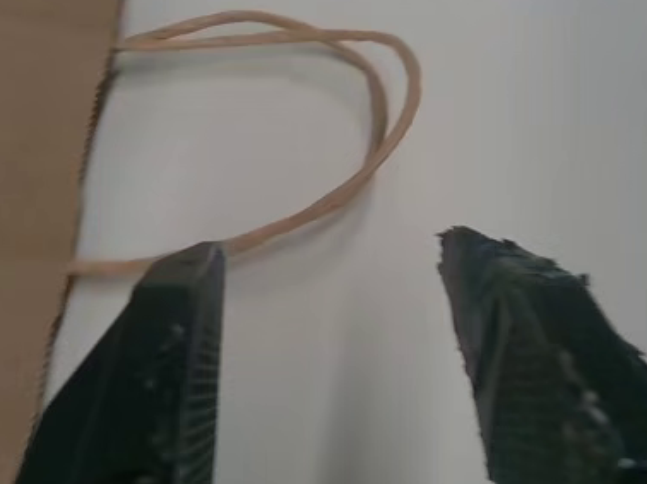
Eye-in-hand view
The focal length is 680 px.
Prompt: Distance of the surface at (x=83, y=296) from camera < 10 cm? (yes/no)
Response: no

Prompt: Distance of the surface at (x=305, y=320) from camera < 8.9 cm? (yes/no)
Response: no

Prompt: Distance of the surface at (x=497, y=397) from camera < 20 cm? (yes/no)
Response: yes

